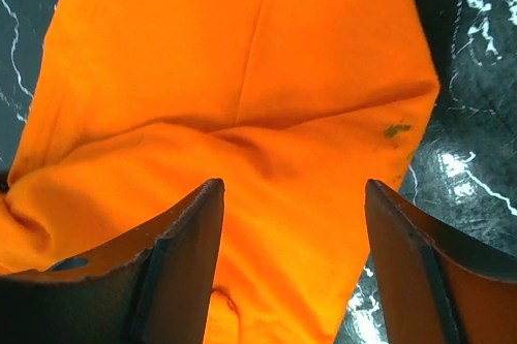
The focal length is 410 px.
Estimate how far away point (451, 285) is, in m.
0.069
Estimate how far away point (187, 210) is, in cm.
11.2
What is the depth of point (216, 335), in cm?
27.0
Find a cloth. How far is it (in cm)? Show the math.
Position in the image: (233, 40)
Edge pixels: (51, 22), (399, 184)
Size in the image = √((399 − 51)² + (184 − 22)²) = 384 px
Real size ≈ 21.4 cm
Depth = focal length × real size ÷ size in the image = 410 × 21.4 ÷ 384 = 22.8 cm
